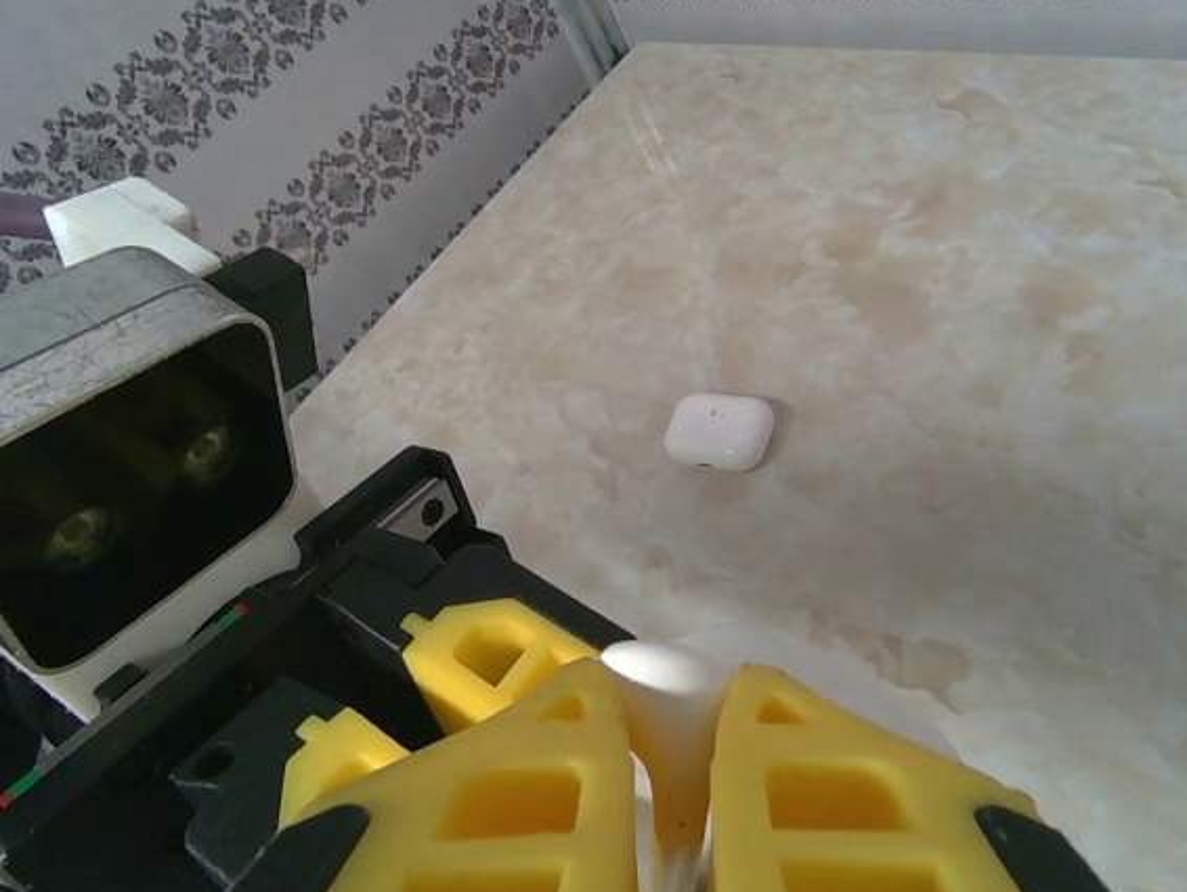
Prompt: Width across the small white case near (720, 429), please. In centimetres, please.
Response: It's about 4.1 cm across.

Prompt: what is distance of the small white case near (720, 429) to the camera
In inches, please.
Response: I'd estimate 17.9 in.

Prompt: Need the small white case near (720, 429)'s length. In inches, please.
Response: 2.3 in end to end.

